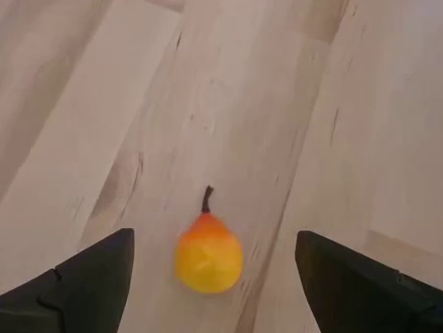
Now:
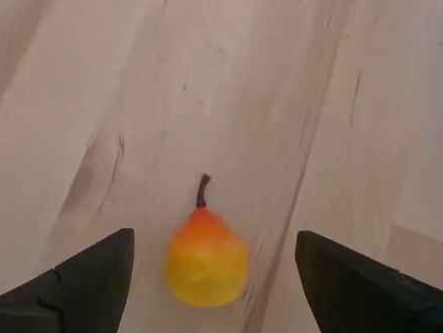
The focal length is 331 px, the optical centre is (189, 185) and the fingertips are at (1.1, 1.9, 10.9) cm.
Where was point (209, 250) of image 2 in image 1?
[212, 246]
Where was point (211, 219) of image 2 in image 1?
[214, 222]
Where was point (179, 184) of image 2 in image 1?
[187, 194]
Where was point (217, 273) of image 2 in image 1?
[218, 265]
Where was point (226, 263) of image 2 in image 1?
[225, 257]
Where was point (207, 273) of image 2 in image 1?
[209, 265]
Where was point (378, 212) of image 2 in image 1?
[356, 218]
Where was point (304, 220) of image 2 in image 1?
[292, 224]
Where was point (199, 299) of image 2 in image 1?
[203, 286]
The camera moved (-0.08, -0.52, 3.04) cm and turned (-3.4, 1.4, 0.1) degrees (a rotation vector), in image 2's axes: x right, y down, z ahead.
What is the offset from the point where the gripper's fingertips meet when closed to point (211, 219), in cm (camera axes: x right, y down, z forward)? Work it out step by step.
Match in image 1: (214, 222)
Lens distortion: small
Without the rotation = (214, 222) rotated by (3.4, -1.4, -0.1) degrees = (206, 202)
Disparity in y = 202 − 219 = -17 px
Pixels from centre = 202 − 185 = 17 px
Depth = (focal length × move down − pixels from centre × move ahead) ÷ disparity = (331 × (-0.52) − 17 × 3.04) ÷ (-17) = (-172.12 − 51.68) ÷ (-17) = -223.8 ÷ (-17) = 13.2 cm
Right of the camera = (x − centre x) × depth ÷ focal length = (211 − 189) × 13.2 ÷ 331 = 0.9 cm
Down from the camera = (y − centre y) × depth ÷ focal length = (219 − 185) × 13.2 ÷ 331 = 1.4 cm
From the fingertips = (right, down, depth) − fingertips = (0.9, 1.4, 13.2) − (1.1, 1.9, 10.9) = (-0.2, -0.5, 2.3) cm
Between the fingers? no
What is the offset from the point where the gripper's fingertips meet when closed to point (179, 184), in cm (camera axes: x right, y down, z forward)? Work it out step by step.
Match in image 1: (187, 194)
Lens distortion: small
Without the rotation = (187, 194) rotated by (3.4, -1.4, -0.1) degrees = (179, 174)
Disparity in y = 174 − 184 = -10 px
Pixels from centre = 174 − 185 = -11 px
Depth = (focal length × move down − pixels from centre × move ahead) ÷ disparity = (331 × (-0.52) − (-11) × 3.04) ÷ (-10) = (-172.12 − (-33.44)) ÷ (-10) = -138.68 ÷ (-10) = 13.9 cm
Right of the camera = (x − centre x) × depth ÷ focal length = (179 − 189) × 13.9 ÷ 331 = -0.4 cm
Down from the camera = (y − centre y) × depth ÷ focal length = (184 − 185) × 13.9 ÷ 331 = 0.0 cm
From the fingertips = (right, down, depth) − fingertips = (-0.4, 0.0, 13.9) − (1.1, 1.9, 10.9) = (-1.5, -1.9, 3.0) cm
Between the fingers? no
